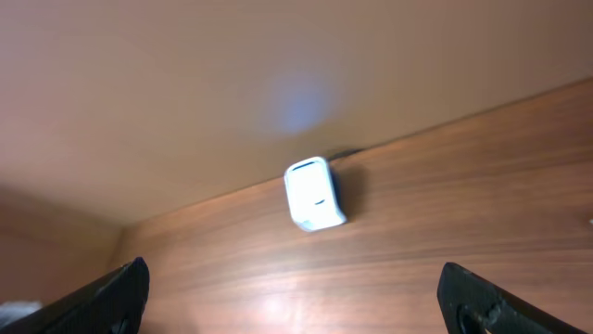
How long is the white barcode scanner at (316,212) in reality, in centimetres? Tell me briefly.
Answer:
14 centimetres.
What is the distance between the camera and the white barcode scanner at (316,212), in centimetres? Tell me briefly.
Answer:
Around 56 centimetres.
